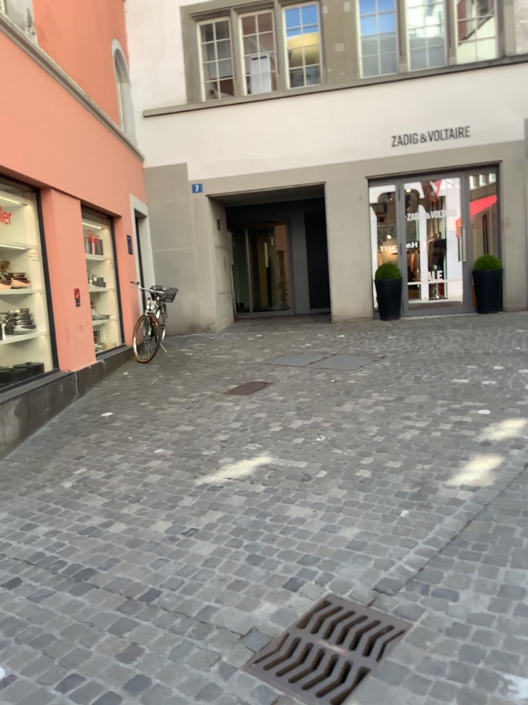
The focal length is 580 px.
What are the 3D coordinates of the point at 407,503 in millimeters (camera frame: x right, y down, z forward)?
(750, 810, 3082)

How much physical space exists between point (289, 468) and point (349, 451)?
1.49 ft

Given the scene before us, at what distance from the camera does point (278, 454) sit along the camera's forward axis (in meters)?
4.02

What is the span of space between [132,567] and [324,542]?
36.0 inches

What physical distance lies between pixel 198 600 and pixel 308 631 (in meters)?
0.50

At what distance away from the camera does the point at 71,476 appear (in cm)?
399

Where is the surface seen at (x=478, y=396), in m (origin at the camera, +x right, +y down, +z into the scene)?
(1.78, 0.38, 4.86)

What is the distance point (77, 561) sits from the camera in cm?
283

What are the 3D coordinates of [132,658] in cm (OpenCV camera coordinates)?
(-48, 110, 209)

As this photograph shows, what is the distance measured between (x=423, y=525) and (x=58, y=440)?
124 inches

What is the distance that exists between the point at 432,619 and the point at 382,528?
712 mm

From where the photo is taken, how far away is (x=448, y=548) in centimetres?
262

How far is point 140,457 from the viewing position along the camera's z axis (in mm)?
4250

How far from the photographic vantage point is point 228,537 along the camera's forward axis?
9.64ft

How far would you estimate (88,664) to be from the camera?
2.08m

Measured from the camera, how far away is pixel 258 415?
4.94 meters

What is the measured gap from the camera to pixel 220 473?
379cm
